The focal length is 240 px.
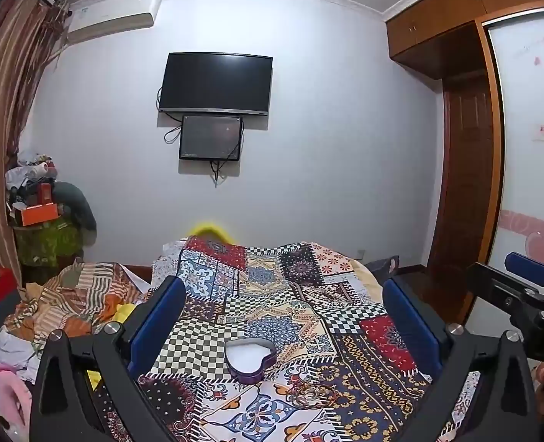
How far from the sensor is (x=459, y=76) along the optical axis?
1347 mm

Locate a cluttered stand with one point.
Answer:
(42, 213)

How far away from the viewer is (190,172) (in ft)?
4.88

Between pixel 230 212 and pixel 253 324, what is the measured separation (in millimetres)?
1165

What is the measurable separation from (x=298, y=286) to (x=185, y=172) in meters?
1.14

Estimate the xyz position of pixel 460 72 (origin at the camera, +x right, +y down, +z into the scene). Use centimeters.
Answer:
(171.5, -135.1, 129.8)

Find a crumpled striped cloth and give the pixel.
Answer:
(76, 301)

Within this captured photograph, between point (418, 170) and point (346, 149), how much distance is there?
82.1cm

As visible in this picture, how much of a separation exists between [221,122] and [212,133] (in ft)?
0.29

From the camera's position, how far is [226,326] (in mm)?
517

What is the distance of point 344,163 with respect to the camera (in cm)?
168.2

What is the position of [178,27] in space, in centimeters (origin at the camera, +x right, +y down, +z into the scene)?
(-71.3, -139.8, 118.6)

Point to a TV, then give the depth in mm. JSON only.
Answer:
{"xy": [215, 83], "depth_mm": 1311}

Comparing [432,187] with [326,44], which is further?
[432,187]

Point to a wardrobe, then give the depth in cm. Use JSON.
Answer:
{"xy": [470, 155], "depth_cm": 144.0}

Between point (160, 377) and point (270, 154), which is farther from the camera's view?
point (270, 154)

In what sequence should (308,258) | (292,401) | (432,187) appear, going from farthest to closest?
(432,187), (308,258), (292,401)

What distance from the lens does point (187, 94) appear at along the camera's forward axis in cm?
129.3

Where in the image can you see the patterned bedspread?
(363, 416)

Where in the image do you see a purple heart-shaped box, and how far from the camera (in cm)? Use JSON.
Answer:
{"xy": [249, 359], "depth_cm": 38.3}

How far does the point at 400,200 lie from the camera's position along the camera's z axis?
1869mm

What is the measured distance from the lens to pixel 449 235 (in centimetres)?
173.4

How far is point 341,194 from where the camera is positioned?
1.74 meters
